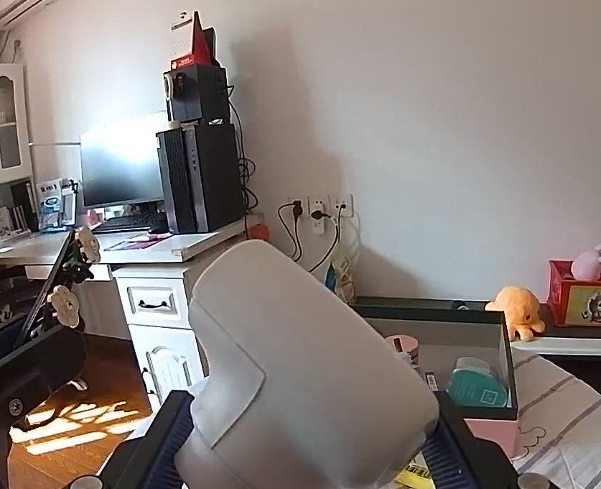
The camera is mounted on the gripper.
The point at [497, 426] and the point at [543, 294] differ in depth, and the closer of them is the point at [497, 426].
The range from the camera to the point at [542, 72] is 125 centimetres.
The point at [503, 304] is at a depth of 121 centimetres.
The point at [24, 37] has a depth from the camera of 203 centimetres.
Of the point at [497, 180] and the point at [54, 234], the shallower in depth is the point at [497, 180].
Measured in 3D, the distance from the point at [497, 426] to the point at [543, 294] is 126 centimetres.
